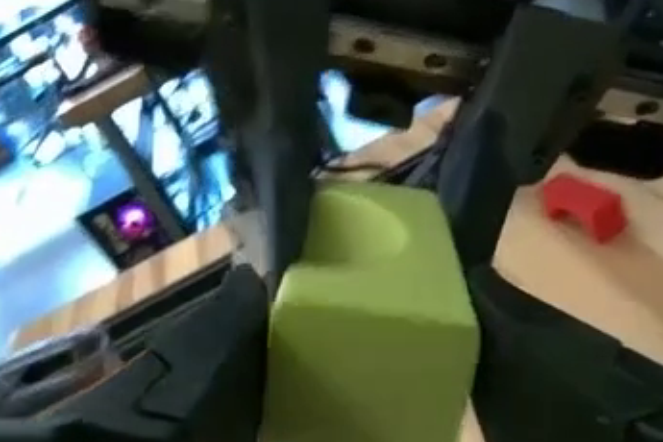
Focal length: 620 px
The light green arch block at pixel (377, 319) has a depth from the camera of 8.8 cm.
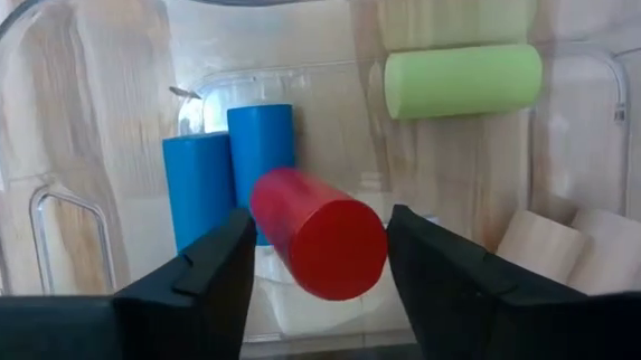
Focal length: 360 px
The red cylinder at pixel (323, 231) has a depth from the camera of 9.3 cm.
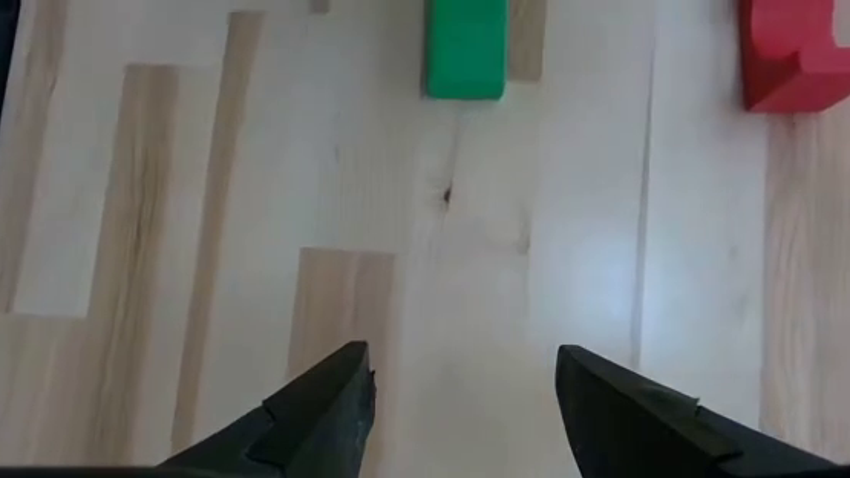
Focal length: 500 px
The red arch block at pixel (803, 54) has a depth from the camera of 16.2 cm.
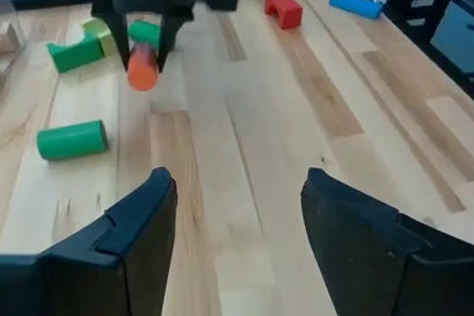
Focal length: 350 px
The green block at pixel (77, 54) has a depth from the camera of 44.7 cm.
